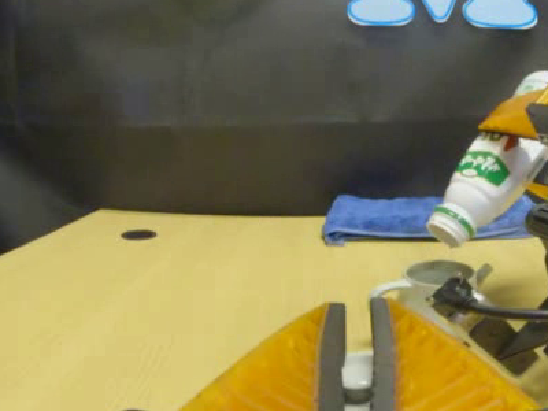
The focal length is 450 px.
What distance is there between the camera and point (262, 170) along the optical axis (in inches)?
32.75

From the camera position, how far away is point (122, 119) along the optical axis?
79.8 cm

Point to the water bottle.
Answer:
(481, 184)

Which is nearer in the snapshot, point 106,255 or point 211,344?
point 211,344

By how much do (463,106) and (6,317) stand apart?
2.705 ft

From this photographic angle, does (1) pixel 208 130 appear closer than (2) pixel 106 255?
No

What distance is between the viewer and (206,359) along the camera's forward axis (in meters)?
0.38

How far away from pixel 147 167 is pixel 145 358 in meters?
0.55

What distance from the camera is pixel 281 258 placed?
0.64m

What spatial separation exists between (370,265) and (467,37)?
52.1 centimetres

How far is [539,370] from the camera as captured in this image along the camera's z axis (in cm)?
30.5

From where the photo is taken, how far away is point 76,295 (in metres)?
0.49

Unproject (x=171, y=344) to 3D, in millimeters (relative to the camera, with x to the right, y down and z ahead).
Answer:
(-101, 156, 399)

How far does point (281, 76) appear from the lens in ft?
2.49

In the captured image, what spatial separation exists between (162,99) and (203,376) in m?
0.60

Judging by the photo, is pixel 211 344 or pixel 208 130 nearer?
pixel 211 344

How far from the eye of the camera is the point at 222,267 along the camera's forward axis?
60.2 cm

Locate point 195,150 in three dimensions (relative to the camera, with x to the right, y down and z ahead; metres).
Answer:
(-0.152, -0.115, 0.822)
